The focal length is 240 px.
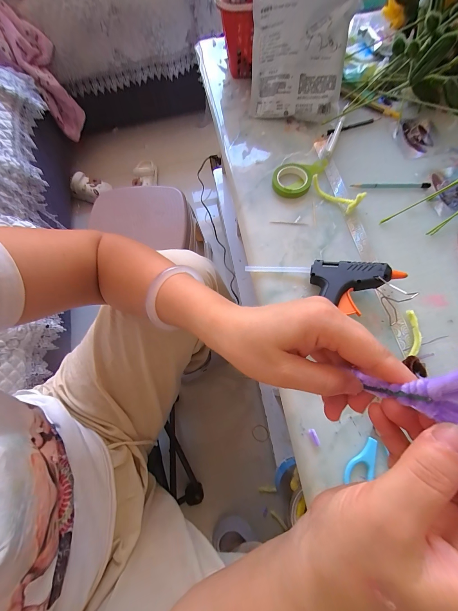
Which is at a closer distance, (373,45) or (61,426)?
(61,426)

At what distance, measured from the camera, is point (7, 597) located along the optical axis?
17.5cm

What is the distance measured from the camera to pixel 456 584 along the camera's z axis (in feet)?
0.316

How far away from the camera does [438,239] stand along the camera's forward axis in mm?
360

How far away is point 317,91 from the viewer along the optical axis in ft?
1.394

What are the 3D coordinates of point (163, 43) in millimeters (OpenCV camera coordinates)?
(-238, -944, 864)

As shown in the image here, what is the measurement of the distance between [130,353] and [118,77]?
1.158 meters

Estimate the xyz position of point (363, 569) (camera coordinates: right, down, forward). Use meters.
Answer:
(0.059, 0.115, 0.105)

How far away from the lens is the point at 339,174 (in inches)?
15.95

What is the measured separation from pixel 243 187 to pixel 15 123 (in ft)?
2.494

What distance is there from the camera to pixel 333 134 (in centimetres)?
43.1

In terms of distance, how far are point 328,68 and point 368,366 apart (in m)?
0.523

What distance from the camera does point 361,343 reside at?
0.144 m

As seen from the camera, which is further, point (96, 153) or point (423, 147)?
point (96, 153)

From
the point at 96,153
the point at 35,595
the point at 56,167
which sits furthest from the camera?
the point at 96,153

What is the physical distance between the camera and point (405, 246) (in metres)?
0.359

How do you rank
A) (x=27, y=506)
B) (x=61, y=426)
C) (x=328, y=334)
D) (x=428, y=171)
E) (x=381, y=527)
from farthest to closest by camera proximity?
(x=428, y=171)
(x=61, y=426)
(x=27, y=506)
(x=328, y=334)
(x=381, y=527)

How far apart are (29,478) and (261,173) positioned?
0.488 meters

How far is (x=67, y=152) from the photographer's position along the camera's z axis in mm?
921

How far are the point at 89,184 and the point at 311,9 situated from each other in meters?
0.871

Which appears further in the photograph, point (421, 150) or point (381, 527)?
point (421, 150)

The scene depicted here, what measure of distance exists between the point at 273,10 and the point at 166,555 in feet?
2.821

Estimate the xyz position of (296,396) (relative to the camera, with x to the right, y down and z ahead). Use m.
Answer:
(0.082, 0.110, 0.291)
